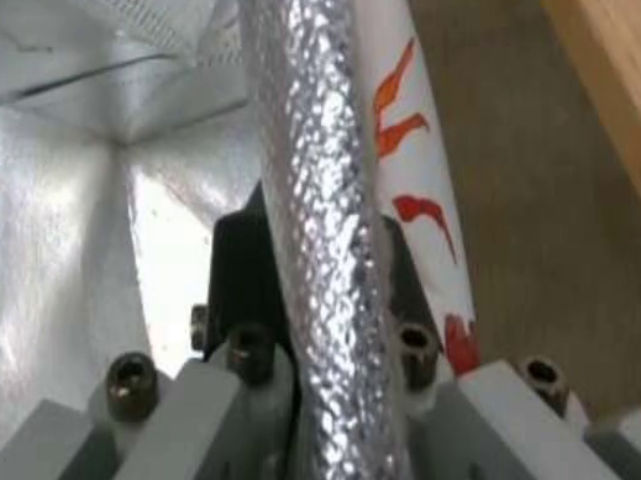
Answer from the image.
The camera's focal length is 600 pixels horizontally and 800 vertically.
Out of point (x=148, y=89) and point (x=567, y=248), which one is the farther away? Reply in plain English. Point (x=567, y=248) is deeper.
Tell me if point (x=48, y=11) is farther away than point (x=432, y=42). no
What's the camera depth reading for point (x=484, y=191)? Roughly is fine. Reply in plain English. It's roughly 1073 mm from the lens.
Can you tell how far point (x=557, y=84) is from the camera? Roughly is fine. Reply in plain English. It's roughly 1174 mm from the lens.
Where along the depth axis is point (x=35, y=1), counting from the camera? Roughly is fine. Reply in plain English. About 181 mm from the camera.
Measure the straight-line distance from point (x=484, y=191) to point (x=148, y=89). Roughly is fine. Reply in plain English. That's roughly 892 mm.
